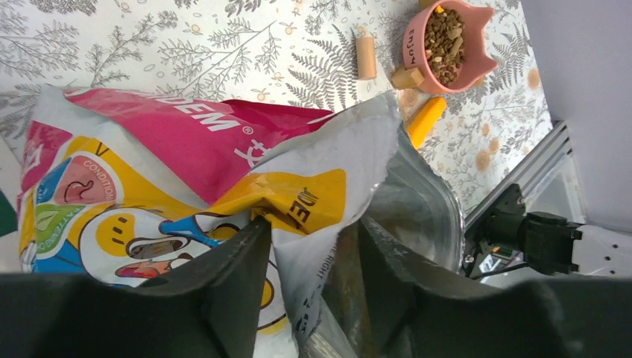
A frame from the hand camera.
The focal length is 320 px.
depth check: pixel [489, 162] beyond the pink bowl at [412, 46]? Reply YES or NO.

YES.

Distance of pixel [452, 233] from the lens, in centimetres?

Around 18.4 centimetres.

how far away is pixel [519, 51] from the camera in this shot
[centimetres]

Around 59.7 centimetres.

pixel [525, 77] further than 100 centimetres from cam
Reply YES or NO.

NO.

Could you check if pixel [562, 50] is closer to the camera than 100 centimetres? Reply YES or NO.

YES.

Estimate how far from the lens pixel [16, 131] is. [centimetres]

Around 27.6 centimetres.

